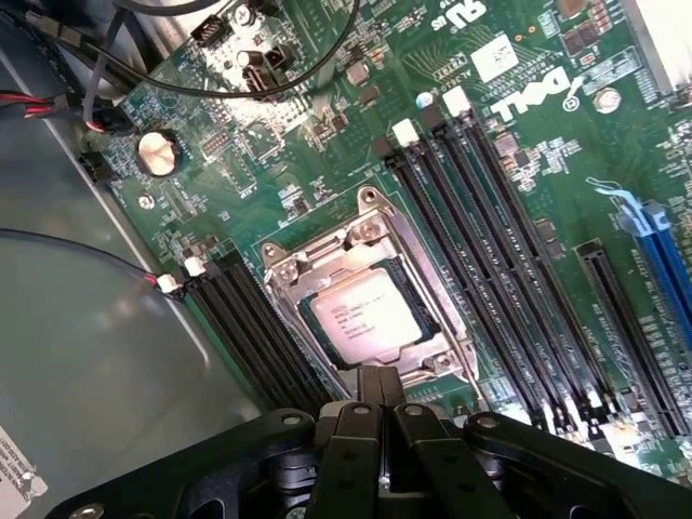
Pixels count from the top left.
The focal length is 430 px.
The depth at the socket at (363, 296) is 193 millimetres.
The range from the camera to the motherboard at (509, 140) is 160 millimetres.
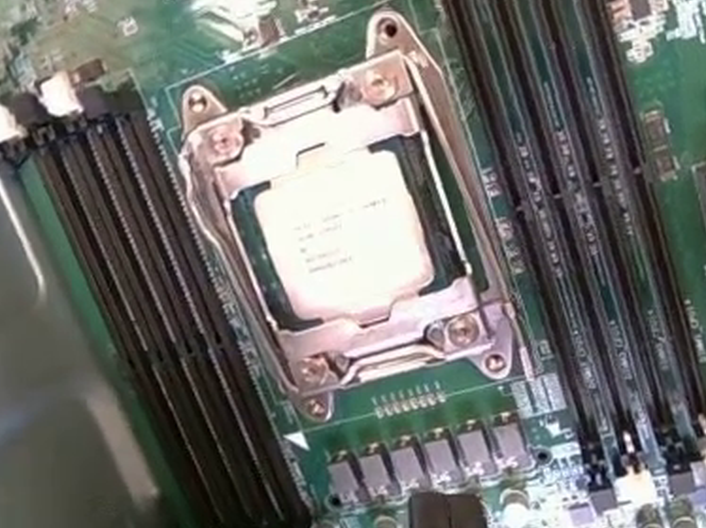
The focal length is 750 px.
The depth at the cpu at (346, 236) is 204 millimetres.
The range from the camera to point (174, 61) is 212 millimetres.
